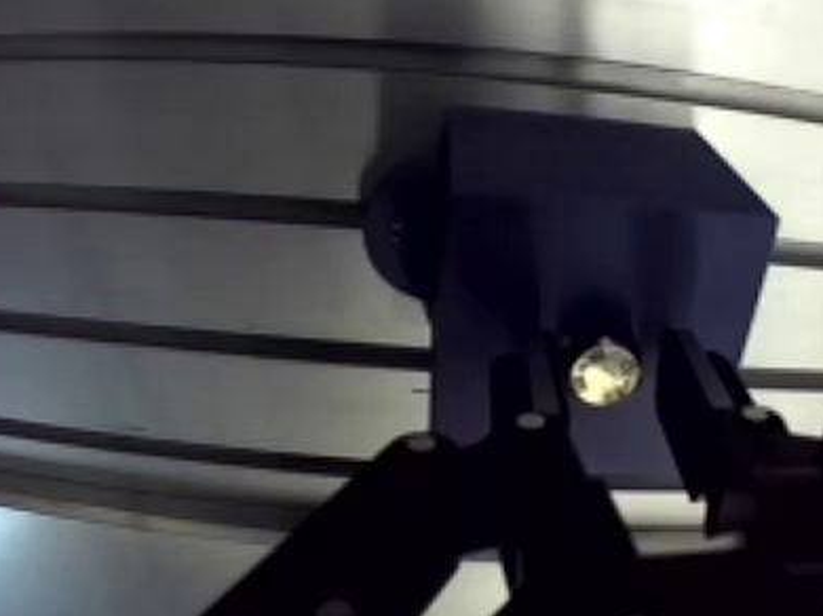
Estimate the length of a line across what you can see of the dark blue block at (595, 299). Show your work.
Physical size ≈ 7.2 cm
Opposite edges: (440, 284), (753, 315)
Size in the image = √((753 - 440)² + (315 - 284)²) = 315 px
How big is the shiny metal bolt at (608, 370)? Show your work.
Physical size ≈ 1.6 cm
Opposite edges: (579, 400), (629, 351)
Size in the image = √((629 - 579)² + (400 - 351)²) = 70 px
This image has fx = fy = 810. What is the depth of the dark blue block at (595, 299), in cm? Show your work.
Depth = focal length × physical size / size in the image = 810 × 7.2 / 315 = 18.5 cm
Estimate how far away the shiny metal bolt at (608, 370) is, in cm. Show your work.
Depth = focal length × physical size / size in the image = 810 × 1.6 / 70 = 18.5 cm
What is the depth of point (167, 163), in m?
0.23
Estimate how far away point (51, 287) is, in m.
0.25
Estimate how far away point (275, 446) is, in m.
0.28
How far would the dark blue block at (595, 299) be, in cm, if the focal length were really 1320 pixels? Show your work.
Depth = focal length × physical size / size in the image = 1320 × 7.2 / 315 = 30.2 cm
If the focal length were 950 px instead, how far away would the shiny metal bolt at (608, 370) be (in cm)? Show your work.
Depth = focal length × physical size / size in the image = 950 × 1.6 / 70 = 21.7 cm
